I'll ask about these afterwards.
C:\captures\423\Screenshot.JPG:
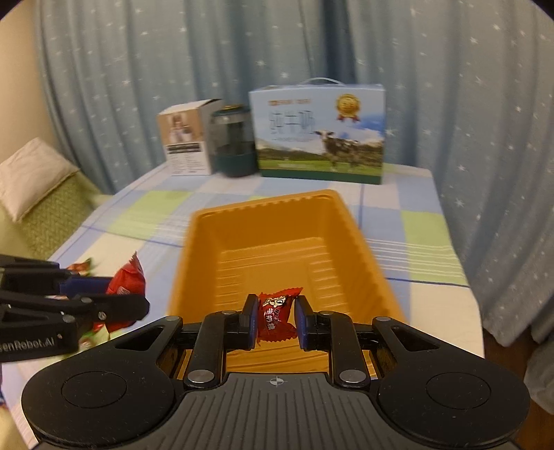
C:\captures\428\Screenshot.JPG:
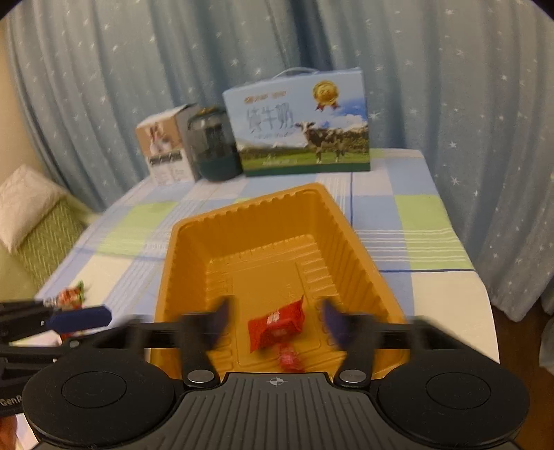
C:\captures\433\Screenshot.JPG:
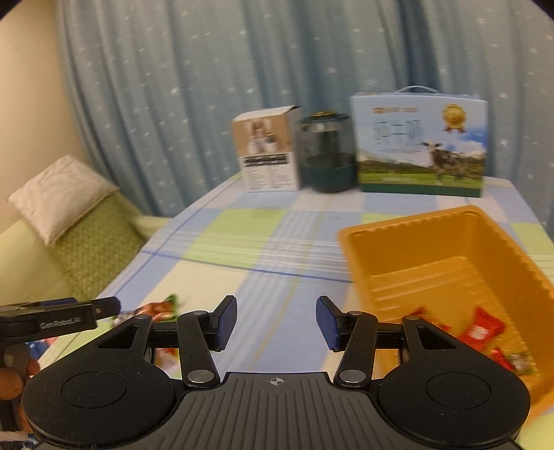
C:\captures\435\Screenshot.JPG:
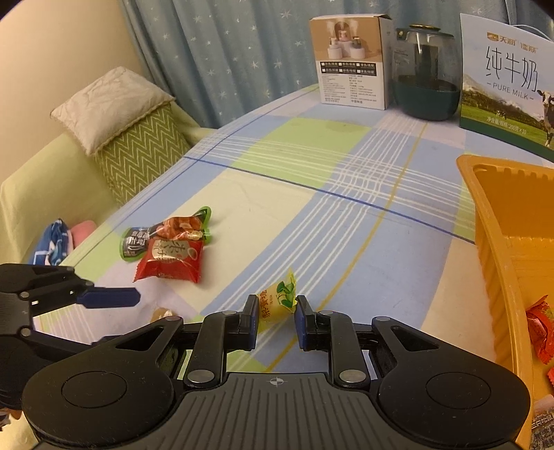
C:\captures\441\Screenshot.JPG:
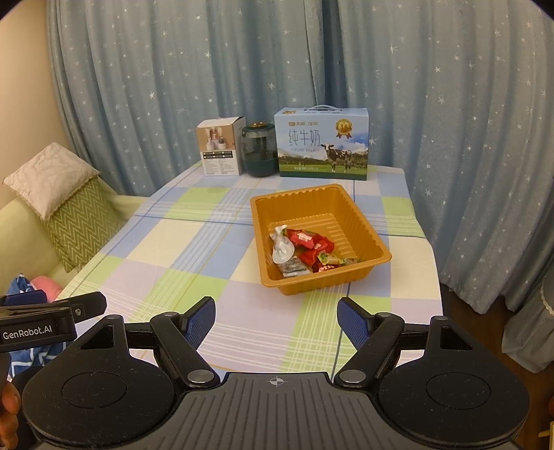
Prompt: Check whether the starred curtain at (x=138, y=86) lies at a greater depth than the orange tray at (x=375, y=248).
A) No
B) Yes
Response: B) Yes

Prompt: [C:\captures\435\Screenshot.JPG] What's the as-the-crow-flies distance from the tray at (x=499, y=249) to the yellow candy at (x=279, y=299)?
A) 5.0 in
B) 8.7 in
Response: A) 5.0 in

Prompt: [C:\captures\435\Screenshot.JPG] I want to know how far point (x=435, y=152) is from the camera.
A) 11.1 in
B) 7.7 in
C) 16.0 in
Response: A) 11.1 in

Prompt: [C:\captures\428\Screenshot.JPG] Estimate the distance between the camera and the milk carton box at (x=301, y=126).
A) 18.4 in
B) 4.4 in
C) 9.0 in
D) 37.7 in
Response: A) 18.4 in

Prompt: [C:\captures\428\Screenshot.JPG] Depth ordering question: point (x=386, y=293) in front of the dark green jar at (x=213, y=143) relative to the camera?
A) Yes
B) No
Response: A) Yes

